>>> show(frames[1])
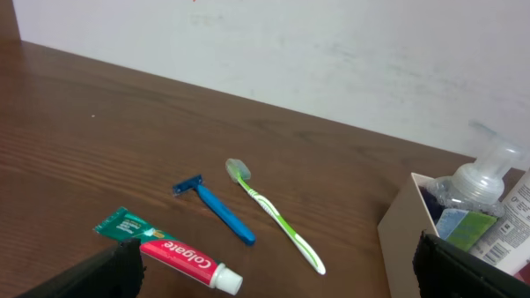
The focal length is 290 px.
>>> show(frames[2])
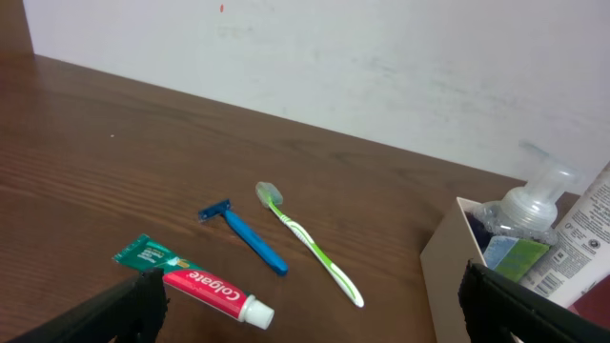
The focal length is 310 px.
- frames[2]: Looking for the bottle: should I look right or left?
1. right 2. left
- 1
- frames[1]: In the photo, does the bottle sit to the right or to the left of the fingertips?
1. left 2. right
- 2
